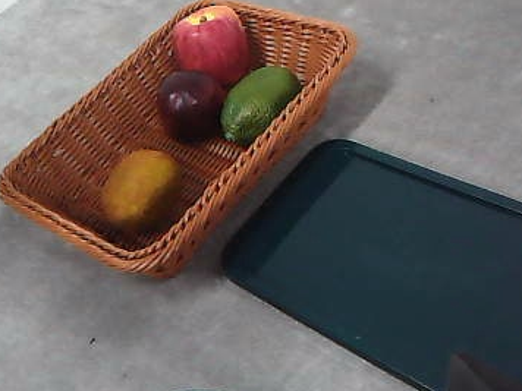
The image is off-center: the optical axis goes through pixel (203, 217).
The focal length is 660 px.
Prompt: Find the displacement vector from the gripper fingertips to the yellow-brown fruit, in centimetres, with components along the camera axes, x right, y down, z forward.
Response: [-4.9, -5.1, 38.7]

